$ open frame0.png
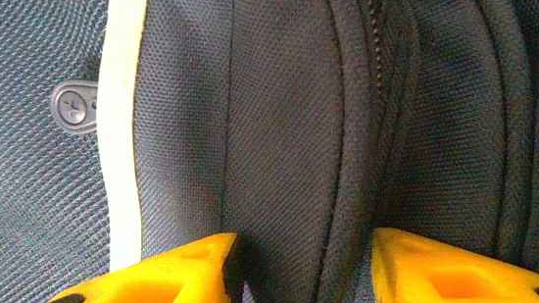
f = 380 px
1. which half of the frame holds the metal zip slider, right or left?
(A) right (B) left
B
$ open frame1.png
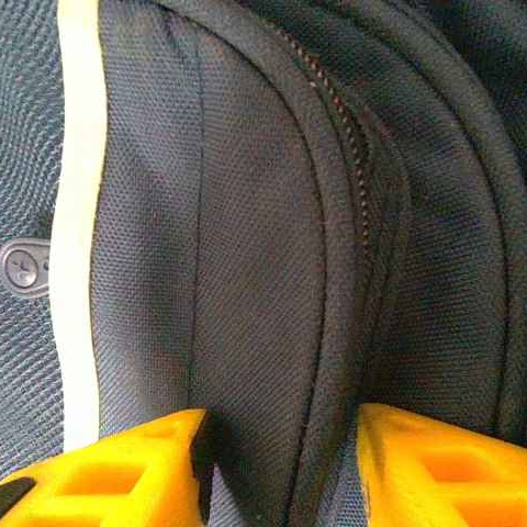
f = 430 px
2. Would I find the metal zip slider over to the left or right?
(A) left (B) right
A
